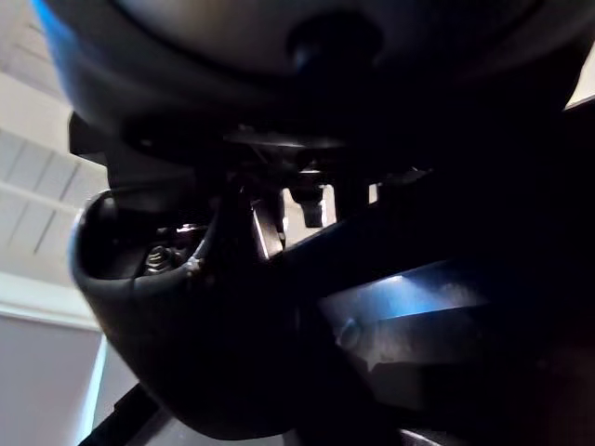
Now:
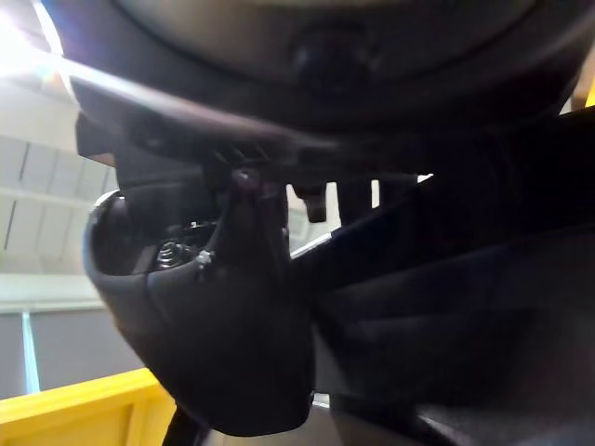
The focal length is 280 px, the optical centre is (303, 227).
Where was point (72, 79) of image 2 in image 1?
moved
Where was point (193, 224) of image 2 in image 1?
moved
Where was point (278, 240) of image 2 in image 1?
on the gripper
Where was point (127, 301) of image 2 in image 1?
on the gripper
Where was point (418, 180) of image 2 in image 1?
on the gripper
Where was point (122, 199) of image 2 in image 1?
on the gripper
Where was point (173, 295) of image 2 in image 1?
on the gripper
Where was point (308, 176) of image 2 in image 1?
on the gripper
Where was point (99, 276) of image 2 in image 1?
on the gripper
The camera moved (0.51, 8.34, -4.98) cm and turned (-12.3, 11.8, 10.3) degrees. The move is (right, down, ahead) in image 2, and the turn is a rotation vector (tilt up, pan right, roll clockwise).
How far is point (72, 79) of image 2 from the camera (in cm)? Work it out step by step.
In image 1: it moved, so can't triangulate
Depth by eye: about 5.3 cm
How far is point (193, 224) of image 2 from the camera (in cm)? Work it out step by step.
In image 1: it moved, so can't triangulate
Depth by eye: about 5.9 cm
